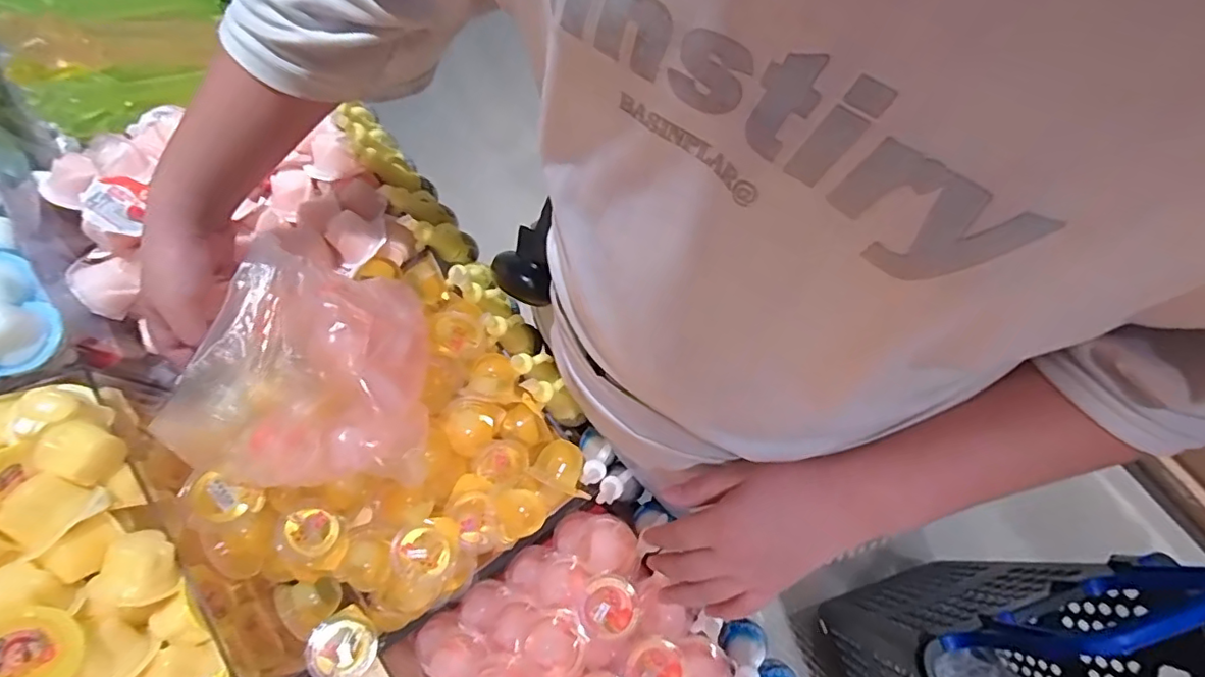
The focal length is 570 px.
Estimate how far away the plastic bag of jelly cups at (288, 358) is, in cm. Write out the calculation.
Edge pixels: (149, 424), (429, 424)
True span ≈ 22.4 cm
Span in pixels = 429 − 149 = 280 px
Distance from the camera = focal length × true span / span in pixels = 570 × 22.4 / 280 = 45.6 cm
